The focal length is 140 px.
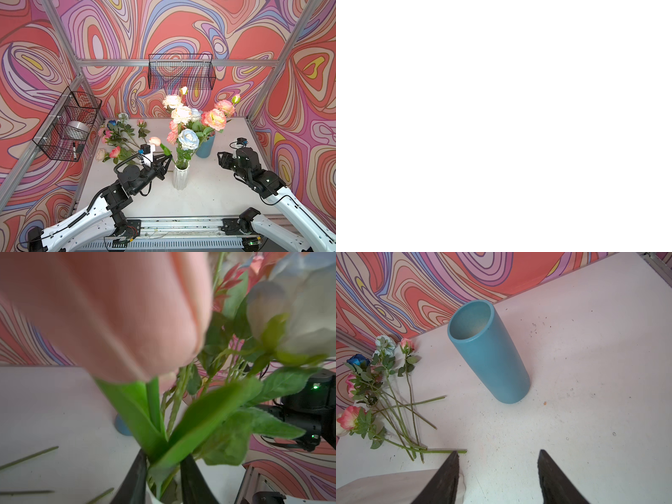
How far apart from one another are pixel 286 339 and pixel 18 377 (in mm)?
633

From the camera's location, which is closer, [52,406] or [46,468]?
[46,468]

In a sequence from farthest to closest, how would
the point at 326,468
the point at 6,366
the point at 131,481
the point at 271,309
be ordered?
1. the point at 326,468
2. the point at 6,366
3. the point at 271,309
4. the point at 131,481

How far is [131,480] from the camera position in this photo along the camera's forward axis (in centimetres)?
6.6

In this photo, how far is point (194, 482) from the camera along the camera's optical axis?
6.6cm

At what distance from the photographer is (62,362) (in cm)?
57.2

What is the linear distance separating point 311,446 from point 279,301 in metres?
0.30

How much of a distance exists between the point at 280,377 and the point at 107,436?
44.5 cm

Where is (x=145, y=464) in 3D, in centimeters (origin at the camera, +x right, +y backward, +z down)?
(-1.4, -8.3, 4.7)

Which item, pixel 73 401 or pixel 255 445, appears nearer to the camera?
pixel 73 401

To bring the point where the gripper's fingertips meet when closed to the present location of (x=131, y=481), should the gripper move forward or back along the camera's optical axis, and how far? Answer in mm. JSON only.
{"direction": "back", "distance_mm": 30}

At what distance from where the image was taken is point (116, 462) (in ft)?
1.25

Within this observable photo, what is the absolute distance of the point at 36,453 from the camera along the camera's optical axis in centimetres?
30.7

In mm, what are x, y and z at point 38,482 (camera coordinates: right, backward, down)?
(-261, -275, 197)

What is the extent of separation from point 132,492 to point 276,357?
0.12m

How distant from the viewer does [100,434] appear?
416mm

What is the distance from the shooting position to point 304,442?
263 mm

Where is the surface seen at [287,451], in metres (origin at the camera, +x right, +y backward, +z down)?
(0.473, -0.579, 0.273)

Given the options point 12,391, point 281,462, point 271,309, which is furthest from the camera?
point 281,462

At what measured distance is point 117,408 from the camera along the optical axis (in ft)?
0.25

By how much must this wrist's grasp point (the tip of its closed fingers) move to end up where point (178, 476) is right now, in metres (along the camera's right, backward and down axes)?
(0.017, -0.093, 0.073)

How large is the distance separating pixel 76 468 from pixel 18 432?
6.16 inches

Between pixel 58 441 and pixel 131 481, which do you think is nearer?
pixel 131 481

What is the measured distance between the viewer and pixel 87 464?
342 mm

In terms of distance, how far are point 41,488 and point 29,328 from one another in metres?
0.45

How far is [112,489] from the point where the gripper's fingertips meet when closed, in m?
0.33

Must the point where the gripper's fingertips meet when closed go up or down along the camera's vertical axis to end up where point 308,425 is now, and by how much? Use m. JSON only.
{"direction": "down", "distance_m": 0.027}
